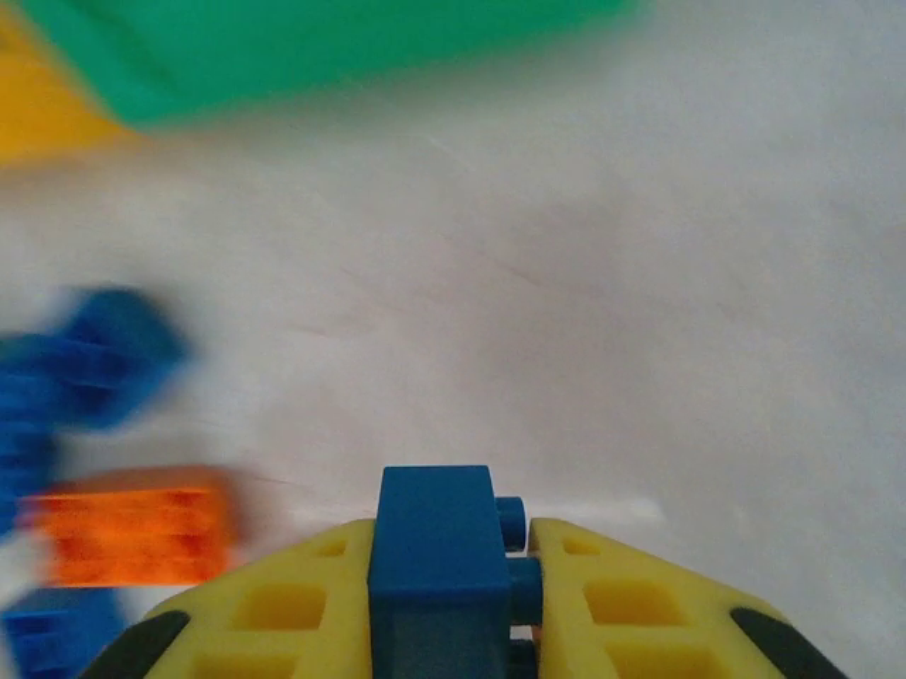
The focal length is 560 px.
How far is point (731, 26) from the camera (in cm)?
13.1
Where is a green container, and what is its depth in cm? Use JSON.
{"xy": [162, 60], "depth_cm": 11.8}
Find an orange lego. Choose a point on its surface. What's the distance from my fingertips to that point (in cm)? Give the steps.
Where the fingertips would meet: at (455, 551), depth ~ 9.3 cm
Orange lego: at (156, 524), depth ~ 16.5 cm
Ahead = object depth - fingertip depth = 16.5 - 9.3 = 7.2 cm
Right of the fingertips ~ -8.8 cm
Down from the fingertips ~ 2.0 cm
Distance = sqrt(ahead**2 + right**2 + down**2) = sqrt(7.2**2 + (-8.8)**2 + 2.0**2) = 11.5 cm
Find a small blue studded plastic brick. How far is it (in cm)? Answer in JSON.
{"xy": [58, 628], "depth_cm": 17.7}
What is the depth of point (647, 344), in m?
0.147
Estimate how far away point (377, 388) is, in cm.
16.5
